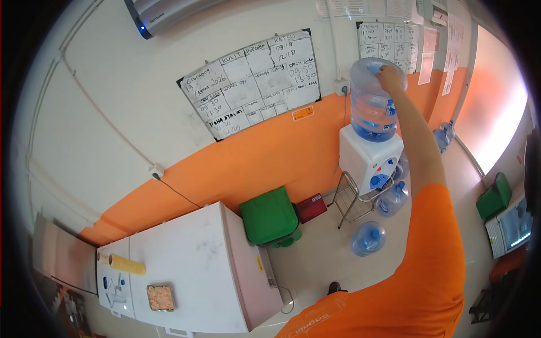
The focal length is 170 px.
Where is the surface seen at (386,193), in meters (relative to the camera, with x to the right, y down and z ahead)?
(0.961, 0.186, 1.231)

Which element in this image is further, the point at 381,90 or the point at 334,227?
the point at 334,227

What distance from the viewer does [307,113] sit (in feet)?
2.950

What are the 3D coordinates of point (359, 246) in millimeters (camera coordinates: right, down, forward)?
(673, 590, 1147)

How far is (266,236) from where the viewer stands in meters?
1.216

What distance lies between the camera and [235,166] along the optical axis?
3.420 feet

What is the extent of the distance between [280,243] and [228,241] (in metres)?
0.713

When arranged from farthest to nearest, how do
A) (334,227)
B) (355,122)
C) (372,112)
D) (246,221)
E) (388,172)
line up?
(334,227), (246,221), (388,172), (355,122), (372,112)

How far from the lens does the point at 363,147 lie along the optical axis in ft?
2.624

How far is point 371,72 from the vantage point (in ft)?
1.757

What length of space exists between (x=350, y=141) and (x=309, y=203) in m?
0.927

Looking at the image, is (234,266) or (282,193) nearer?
(234,266)

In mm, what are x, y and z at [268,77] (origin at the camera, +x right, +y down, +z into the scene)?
(-20, -412, 672)

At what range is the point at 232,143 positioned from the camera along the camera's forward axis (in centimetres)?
91.2

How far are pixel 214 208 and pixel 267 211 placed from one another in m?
0.423

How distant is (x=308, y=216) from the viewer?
1.633 meters

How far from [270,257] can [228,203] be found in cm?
72.8

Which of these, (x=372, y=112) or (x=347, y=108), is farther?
(x=347, y=108)

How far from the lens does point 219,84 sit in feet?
2.075

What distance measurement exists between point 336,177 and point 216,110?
3.944ft

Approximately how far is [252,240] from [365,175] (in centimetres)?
92.1

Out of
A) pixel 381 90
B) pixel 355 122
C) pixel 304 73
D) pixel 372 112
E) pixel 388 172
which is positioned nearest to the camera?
pixel 381 90

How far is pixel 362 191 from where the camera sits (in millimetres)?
1024
